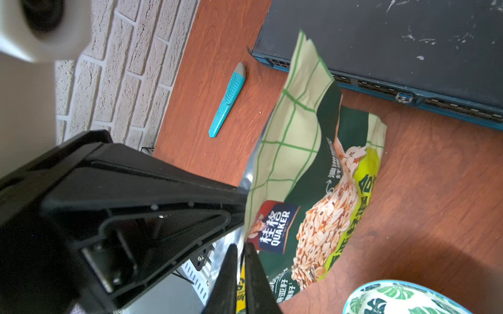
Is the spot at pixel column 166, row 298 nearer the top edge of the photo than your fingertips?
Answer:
No.
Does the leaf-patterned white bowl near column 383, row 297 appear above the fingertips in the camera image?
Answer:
No.
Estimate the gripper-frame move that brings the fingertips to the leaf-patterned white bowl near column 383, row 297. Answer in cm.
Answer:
It's 16.3 cm right, 14.3 cm down and 5.4 cm forward in the gripper's frame.
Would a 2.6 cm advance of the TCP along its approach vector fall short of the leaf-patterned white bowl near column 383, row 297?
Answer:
Yes
